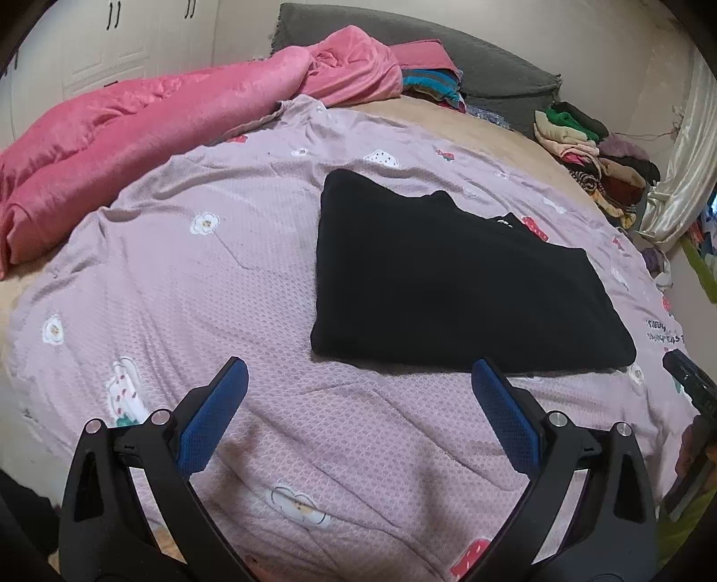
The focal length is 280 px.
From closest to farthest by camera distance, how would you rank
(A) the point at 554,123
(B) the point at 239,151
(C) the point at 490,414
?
1. (C) the point at 490,414
2. (B) the point at 239,151
3. (A) the point at 554,123

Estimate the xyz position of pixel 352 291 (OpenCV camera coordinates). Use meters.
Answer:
(-0.005, 0.005, 0.214)

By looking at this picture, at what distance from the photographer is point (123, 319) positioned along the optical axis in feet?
0.513

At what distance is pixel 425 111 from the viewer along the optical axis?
3.426ft

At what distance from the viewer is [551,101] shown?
133.1 cm

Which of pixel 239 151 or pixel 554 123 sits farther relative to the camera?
pixel 554 123

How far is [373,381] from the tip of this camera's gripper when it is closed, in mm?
56

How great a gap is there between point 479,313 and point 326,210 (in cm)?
17.4

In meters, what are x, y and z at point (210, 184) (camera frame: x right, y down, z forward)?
(-0.195, -0.133, 0.309)

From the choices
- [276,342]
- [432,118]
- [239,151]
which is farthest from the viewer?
[432,118]

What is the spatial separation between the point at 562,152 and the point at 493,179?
51.41 inches

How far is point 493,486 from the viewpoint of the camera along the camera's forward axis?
0.450 ft

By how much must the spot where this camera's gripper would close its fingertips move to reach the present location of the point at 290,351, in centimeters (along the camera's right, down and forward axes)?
(-4.6, 1.1, 5.0)

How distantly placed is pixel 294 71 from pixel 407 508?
2.828ft

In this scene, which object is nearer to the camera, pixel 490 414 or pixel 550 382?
pixel 490 414

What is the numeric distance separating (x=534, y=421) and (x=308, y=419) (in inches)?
4.91

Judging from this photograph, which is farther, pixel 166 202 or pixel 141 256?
pixel 166 202

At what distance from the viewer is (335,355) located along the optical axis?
0.598 ft

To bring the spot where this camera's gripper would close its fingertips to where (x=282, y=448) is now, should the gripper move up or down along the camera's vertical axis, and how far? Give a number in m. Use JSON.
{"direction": "down", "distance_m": 0.057}

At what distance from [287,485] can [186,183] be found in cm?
35.8

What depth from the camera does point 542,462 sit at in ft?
0.164

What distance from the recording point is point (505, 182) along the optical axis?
54.2 cm

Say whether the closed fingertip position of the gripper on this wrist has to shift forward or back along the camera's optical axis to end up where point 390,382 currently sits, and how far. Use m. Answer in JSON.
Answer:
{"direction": "forward", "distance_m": 0.053}

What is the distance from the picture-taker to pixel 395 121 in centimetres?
62.9

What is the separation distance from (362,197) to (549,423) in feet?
0.883

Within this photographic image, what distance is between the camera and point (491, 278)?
10.22 inches

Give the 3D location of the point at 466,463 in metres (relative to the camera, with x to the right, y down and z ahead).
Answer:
(0.073, 0.120, 0.147)
